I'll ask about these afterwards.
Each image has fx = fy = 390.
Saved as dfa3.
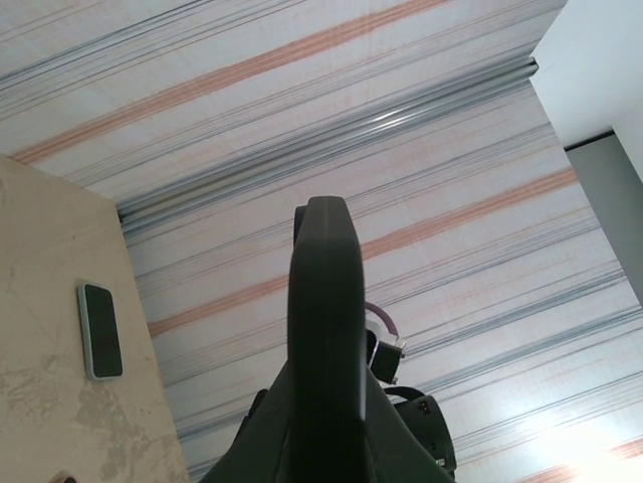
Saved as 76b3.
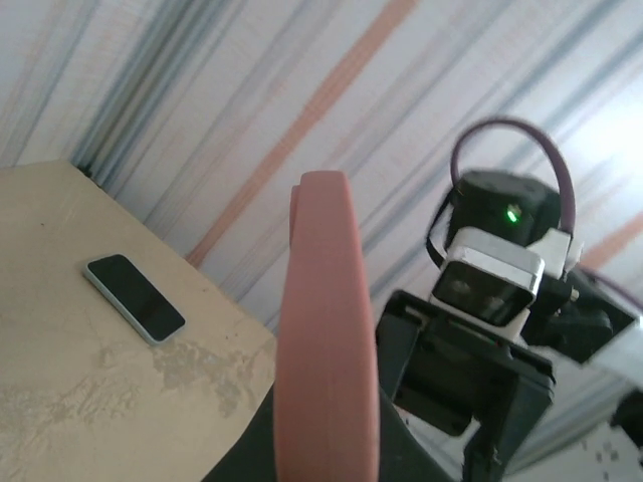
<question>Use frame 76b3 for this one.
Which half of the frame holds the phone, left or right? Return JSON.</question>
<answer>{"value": "left"}</answer>
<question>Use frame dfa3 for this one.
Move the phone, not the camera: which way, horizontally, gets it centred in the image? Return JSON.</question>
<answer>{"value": "right"}</answer>
